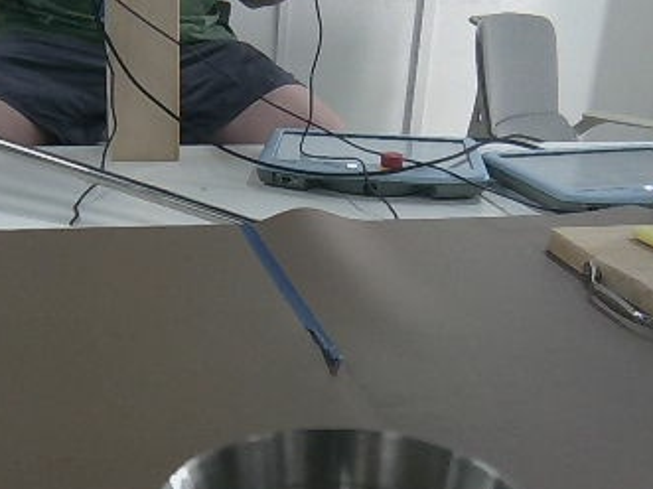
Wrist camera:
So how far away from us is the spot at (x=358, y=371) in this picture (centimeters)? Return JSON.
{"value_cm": 48.5}
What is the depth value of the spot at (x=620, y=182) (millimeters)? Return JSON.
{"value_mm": 1214}
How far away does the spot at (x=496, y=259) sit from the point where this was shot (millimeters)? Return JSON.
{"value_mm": 671}
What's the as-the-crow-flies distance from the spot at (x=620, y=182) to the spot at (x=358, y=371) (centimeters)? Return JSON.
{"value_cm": 82.4}
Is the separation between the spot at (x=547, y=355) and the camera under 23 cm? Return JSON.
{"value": false}
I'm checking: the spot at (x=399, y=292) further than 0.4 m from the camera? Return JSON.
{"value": true}
